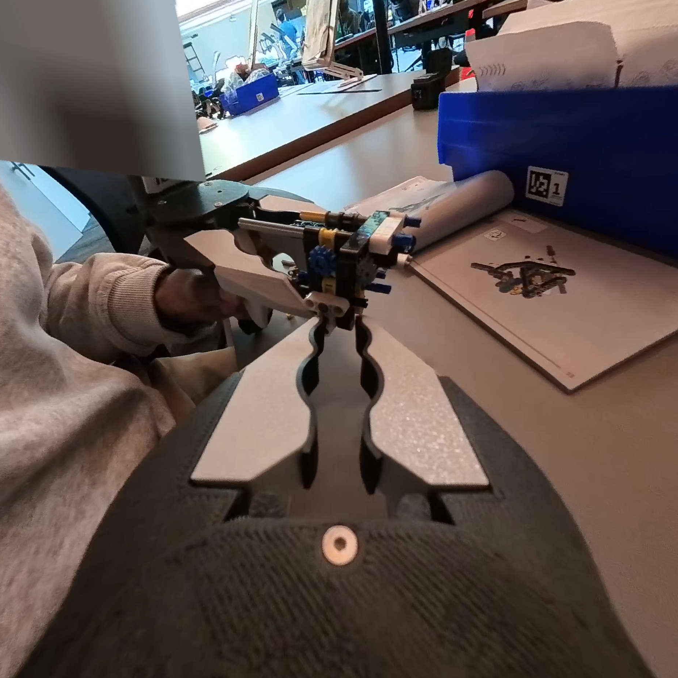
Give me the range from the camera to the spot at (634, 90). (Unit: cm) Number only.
18.0
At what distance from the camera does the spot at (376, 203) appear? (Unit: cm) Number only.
40.9
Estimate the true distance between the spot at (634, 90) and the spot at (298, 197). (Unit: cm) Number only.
22.1
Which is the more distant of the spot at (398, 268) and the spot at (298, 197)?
spot at (398, 268)
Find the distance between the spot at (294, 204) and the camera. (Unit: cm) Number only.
21.6
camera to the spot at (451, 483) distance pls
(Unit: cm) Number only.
6.3
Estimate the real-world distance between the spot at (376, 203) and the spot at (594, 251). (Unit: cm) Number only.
26.0
